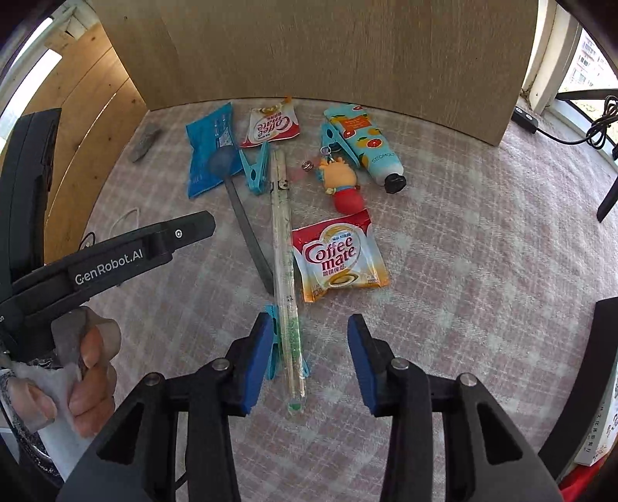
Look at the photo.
> the depth at the long wrapped chopsticks at pixel (284, 247)? Roughly is fine.
17 centimetres.
> The point at (237, 290) or the point at (247, 104), which one's closer?
The point at (237, 290).
> Measure how far the checked cloth at pixel (483, 239) and the point at (281, 301) are from each other. Roughly is fine.
16 centimetres.
> is the checked cloth at pixel (483, 239) nearer to camera compared to the point at (199, 289)
Yes.
> Please estimate how far the long wrapped chopsticks at pixel (284, 247) lies from the point at (247, 104). Roughly is fine.
20 centimetres.
> I'm trying to tell which is farther from the camera, the point at (133, 247) or the point at (435, 184).
The point at (435, 184).
> Depth reading at the point at (187, 119)? Roughly is fine.
26 centimetres.
> What's the depth to the point at (281, 301)? Roughly is fine.
16 centimetres.
